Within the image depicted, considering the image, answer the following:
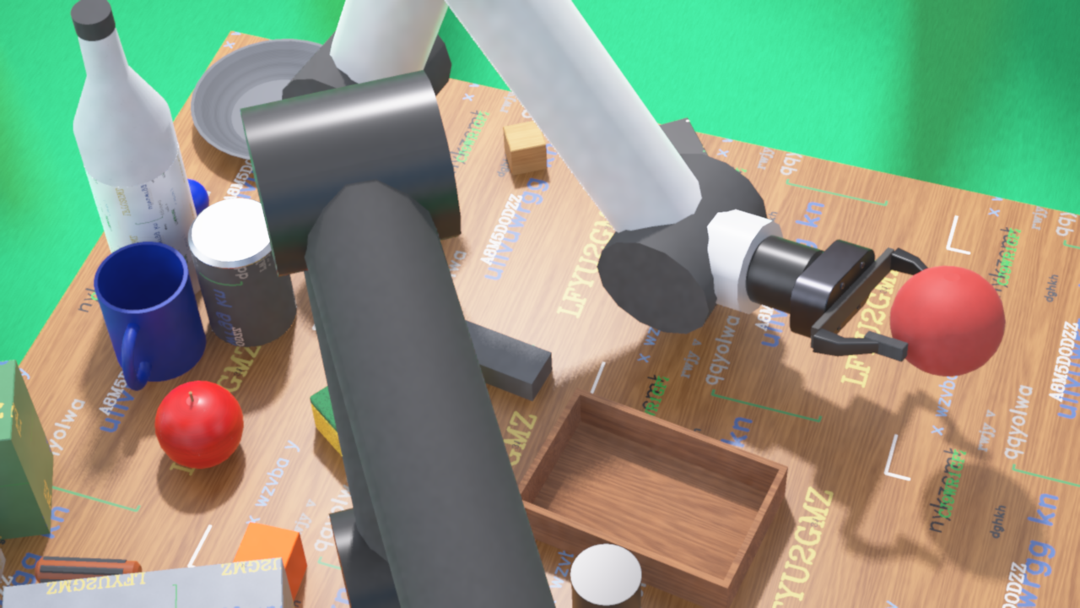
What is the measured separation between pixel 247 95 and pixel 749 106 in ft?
3.26

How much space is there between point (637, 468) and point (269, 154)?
577 mm

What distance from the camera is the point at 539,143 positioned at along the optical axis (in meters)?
1.72

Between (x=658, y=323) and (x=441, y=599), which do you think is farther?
(x=658, y=323)

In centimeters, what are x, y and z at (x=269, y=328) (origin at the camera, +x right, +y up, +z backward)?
(-22.3, -2.0, -160.9)

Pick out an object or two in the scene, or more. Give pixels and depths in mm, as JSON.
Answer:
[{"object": "mug", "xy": [155, 330], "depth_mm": 1557}, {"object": "bottle", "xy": [128, 143], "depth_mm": 1510}]

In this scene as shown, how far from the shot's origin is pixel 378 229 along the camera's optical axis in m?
1.03

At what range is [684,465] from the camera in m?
1.53

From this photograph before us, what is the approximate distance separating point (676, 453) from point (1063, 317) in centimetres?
35.3

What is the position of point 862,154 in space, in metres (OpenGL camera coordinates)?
(0.424, 0.196, -2.567)

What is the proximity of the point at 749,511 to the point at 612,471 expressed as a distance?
0.11 m

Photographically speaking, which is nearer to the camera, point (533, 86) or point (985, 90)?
point (533, 86)

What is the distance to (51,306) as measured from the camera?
2.45 m

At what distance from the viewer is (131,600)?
4.016ft

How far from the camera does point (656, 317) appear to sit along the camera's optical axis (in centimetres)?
155.8

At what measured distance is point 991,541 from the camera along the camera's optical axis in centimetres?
148.2

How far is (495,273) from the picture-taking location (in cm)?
166.8

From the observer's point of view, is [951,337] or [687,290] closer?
[951,337]
